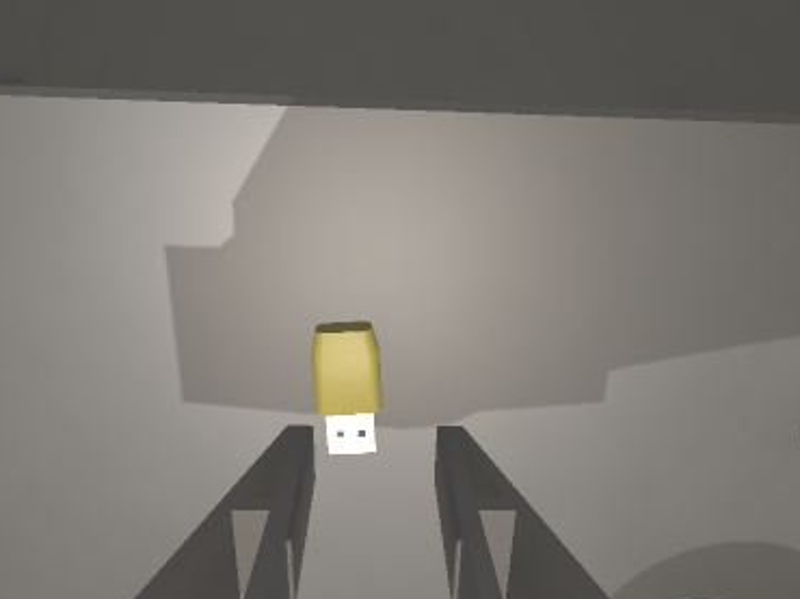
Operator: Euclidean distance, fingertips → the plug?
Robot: ~1.9 centimetres
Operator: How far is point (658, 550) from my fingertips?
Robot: ~9.8 centimetres
